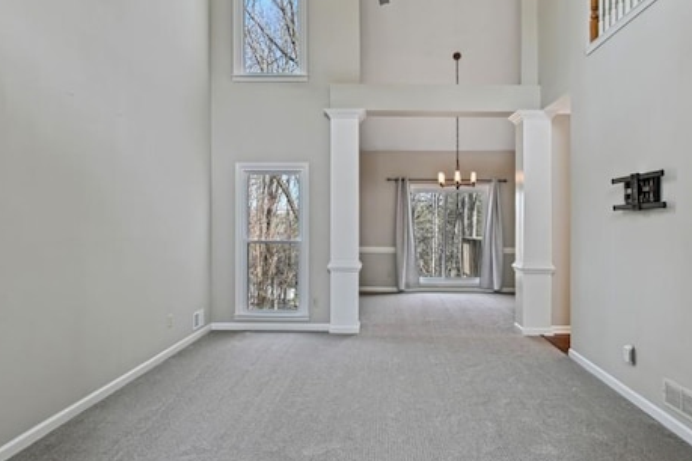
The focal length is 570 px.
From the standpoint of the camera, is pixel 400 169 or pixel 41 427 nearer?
pixel 41 427

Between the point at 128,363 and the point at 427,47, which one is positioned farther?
the point at 427,47

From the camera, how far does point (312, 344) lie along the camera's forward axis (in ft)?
19.2

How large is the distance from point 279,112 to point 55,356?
12.2 feet

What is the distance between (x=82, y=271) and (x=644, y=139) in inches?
149

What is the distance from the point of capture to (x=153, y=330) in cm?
499

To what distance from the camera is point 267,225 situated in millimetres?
6565

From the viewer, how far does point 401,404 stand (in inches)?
154

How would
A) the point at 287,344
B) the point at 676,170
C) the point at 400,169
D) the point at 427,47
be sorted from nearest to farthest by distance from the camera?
the point at 676,170 < the point at 287,344 < the point at 427,47 < the point at 400,169

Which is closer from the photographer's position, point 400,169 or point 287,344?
point 287,344

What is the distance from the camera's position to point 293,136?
6450mm

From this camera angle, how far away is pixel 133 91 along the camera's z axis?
453 centimetres

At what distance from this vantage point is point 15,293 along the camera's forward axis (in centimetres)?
320

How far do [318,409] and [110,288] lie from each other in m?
1.74

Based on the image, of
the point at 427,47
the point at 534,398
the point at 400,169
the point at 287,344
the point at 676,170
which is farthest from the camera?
the point at 400,169

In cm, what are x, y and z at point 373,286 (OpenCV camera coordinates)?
(53, 106, 1085)

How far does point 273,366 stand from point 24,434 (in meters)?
2.05

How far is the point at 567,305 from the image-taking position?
634cm

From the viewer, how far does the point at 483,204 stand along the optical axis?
36.0 feet

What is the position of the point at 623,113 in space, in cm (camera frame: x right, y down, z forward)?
(199, -84, 394)

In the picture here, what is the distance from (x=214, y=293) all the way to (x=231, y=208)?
3.17ft

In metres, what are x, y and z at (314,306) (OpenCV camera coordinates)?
(-0.35, 0.85, 6.52)

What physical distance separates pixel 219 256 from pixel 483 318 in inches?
137
